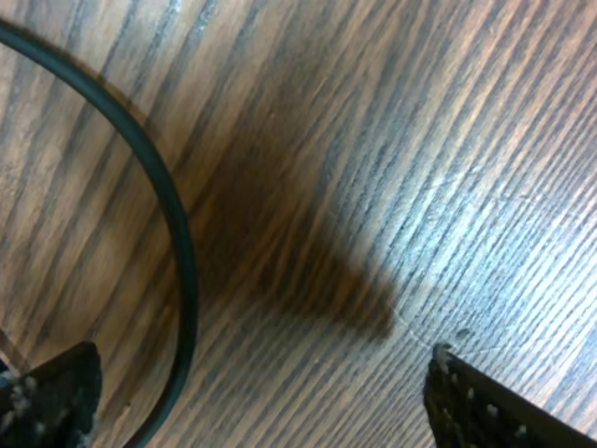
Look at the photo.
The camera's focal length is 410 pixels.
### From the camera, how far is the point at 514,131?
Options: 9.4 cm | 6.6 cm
9.4 cm

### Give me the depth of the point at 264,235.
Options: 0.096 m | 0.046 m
0.096 m

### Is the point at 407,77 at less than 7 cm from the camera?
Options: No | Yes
No

